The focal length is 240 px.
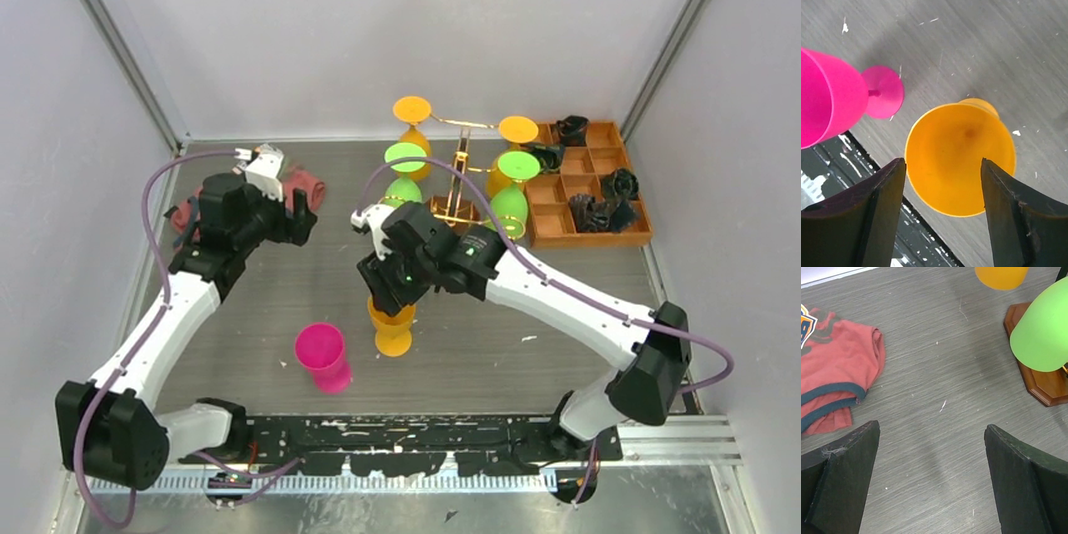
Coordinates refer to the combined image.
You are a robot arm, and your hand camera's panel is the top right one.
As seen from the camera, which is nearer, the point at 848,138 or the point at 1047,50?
the point at 1047,50

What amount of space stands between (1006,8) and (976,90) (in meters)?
0.11

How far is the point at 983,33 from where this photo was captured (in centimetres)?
30.3

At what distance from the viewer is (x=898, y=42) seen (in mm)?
330

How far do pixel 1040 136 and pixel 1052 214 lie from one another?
0.897 ft

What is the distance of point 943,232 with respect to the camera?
370 mm

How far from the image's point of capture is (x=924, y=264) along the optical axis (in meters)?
0.39

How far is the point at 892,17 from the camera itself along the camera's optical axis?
0.33 meters

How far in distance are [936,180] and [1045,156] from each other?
186 millimetres

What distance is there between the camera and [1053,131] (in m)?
0.31

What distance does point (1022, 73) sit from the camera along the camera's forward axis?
0.990 feet

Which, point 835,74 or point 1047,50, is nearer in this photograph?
point 835,74

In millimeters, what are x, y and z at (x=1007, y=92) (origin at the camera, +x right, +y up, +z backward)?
(96, 53, -310)

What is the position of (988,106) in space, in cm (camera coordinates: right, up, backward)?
(7.1, 3.6, -31.1)

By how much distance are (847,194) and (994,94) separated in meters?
0.26

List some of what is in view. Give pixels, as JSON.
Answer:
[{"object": "pink glass", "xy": [803, 96]}, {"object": "orange glass", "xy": [960, 150]}]

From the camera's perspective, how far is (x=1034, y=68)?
297 millimetres

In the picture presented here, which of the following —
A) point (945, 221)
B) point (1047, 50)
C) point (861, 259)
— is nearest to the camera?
point (861, 259)
